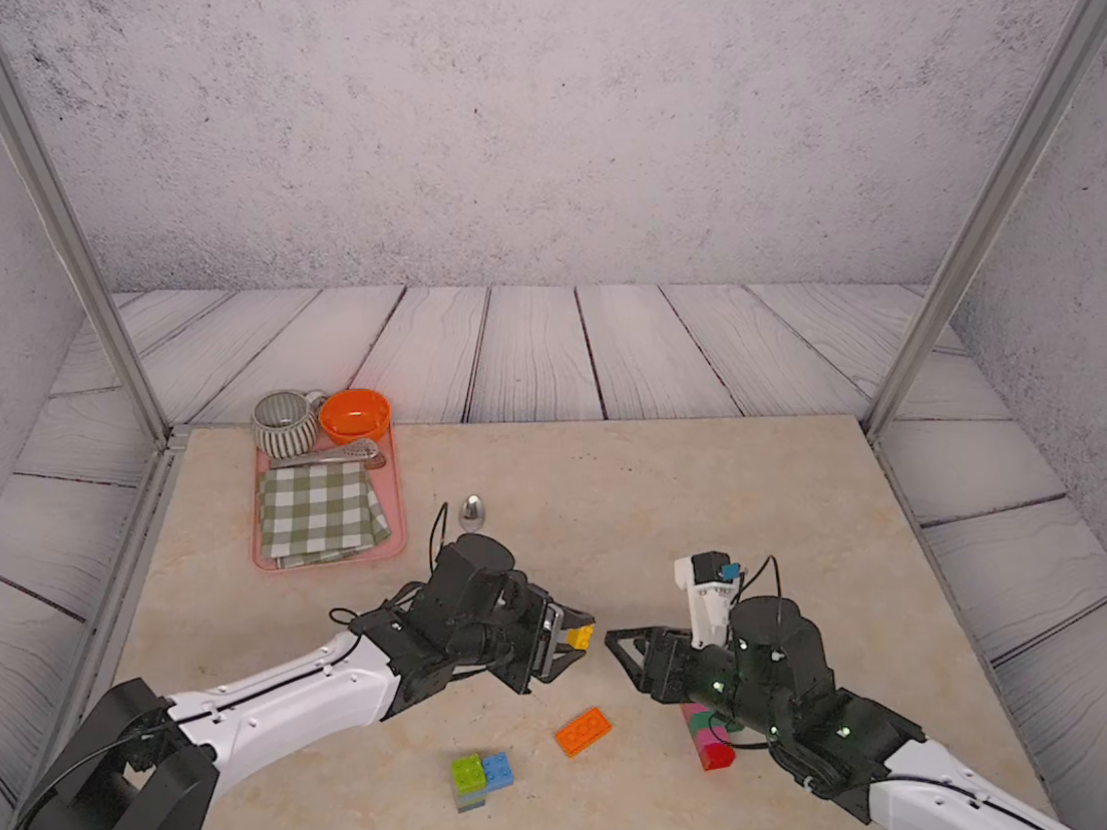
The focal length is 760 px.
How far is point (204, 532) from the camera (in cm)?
111.3
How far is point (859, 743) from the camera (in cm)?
57.7
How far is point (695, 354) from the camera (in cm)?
117.2
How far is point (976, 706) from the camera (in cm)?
93.1
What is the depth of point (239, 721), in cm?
49.1
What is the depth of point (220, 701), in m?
0.495
